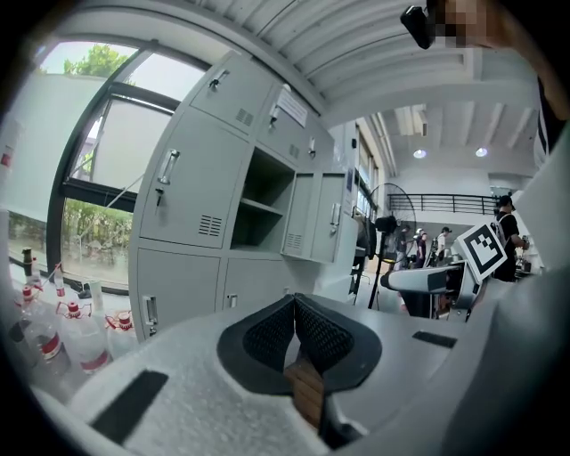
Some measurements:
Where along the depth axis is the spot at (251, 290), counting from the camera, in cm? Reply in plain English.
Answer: The spot at (251, 290) lies at roughly 52.3cm from the camera.
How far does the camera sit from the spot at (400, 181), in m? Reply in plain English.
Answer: The spot at (400, 181) sits 4.774m from the camera.
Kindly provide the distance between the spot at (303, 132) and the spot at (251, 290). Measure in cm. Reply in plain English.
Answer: The vector from the spot at (303, 132) to the spot at (251, 290) has a length of 85.9cm.
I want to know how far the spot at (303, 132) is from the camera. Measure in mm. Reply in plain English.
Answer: In this image, the depth of the spot at (303, 132) is roughly 672mm.
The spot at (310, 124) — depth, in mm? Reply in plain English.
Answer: The camera sees the spot at (310, 124) at a depth of 712mm.
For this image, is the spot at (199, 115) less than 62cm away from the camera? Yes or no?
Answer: Yes
